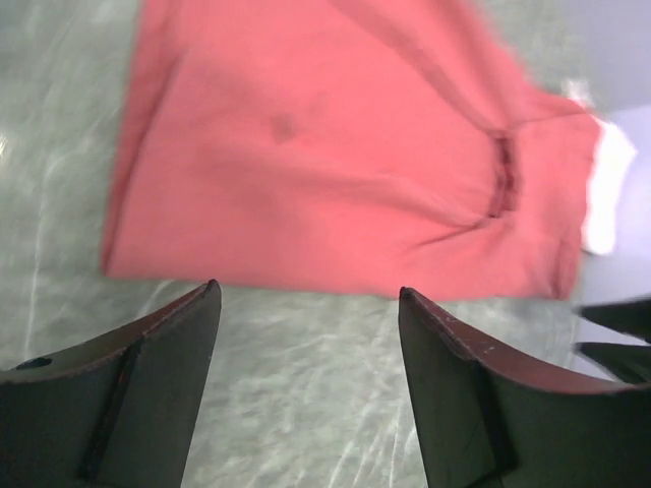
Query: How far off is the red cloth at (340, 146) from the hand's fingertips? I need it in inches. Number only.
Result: 6.6
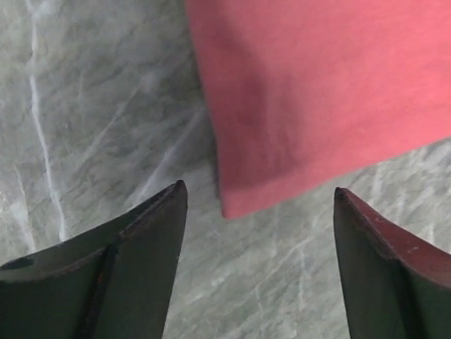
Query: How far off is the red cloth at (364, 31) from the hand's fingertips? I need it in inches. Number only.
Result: 4.2
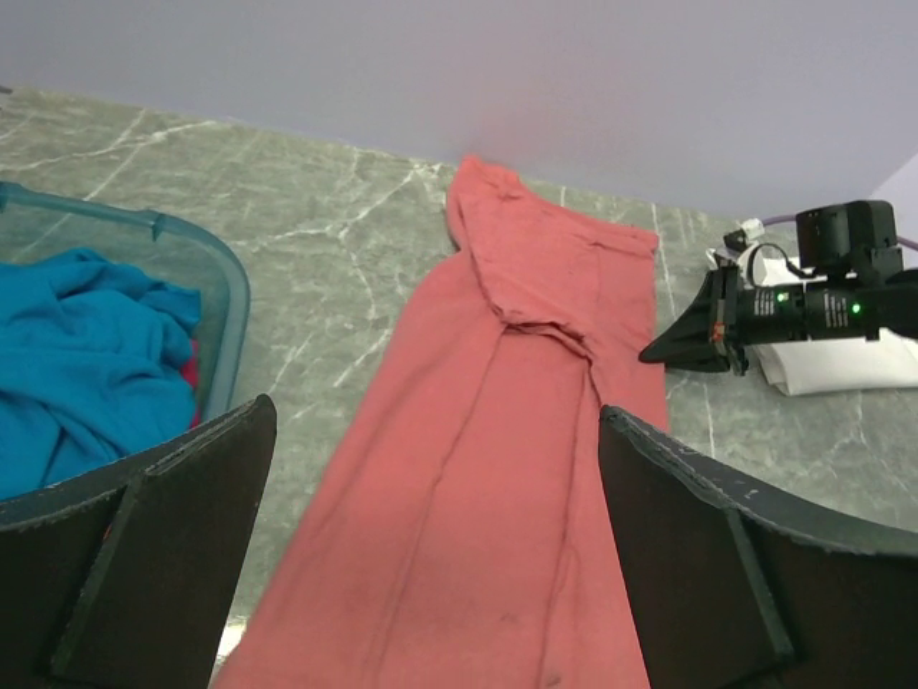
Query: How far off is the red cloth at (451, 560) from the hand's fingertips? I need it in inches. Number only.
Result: 11.7
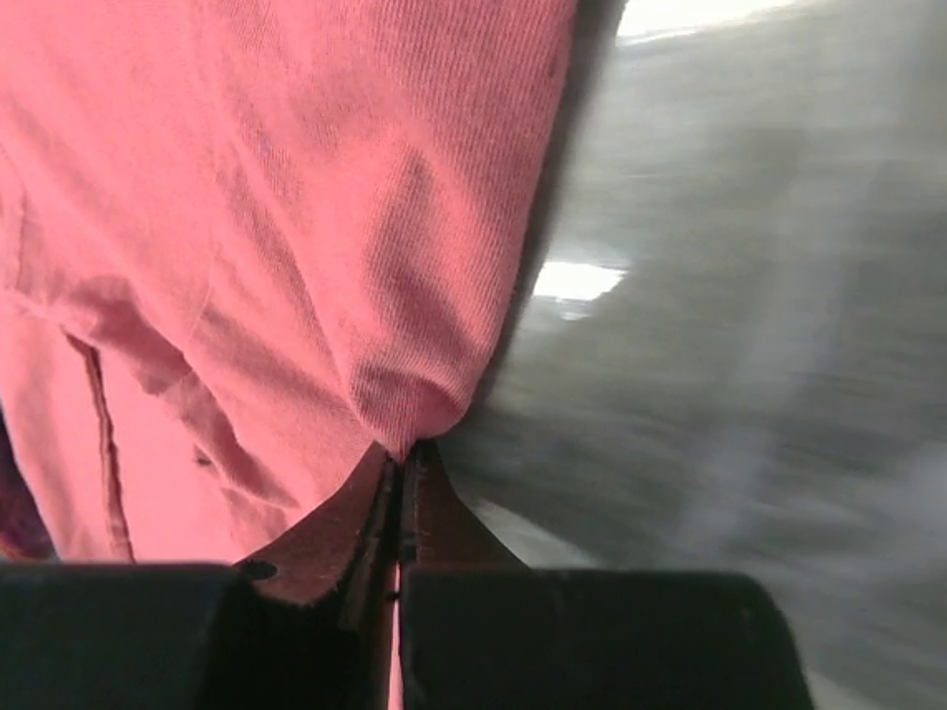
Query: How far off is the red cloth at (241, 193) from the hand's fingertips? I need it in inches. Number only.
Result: 2.7
